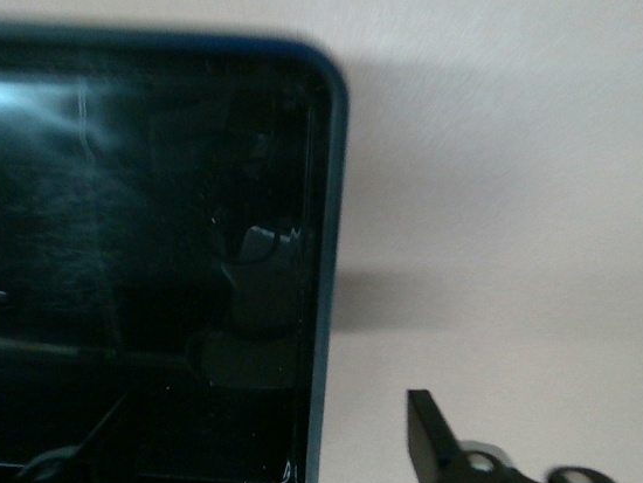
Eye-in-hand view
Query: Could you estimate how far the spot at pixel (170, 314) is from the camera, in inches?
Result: 9.1 inches
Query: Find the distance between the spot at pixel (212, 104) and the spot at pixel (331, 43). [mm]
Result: 58 millimetres
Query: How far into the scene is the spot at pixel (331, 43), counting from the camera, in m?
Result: 0.189 metres
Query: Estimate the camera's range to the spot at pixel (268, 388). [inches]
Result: 9.6 inches
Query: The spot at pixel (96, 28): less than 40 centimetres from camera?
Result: yes
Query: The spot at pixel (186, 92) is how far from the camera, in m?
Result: 0.195 metres
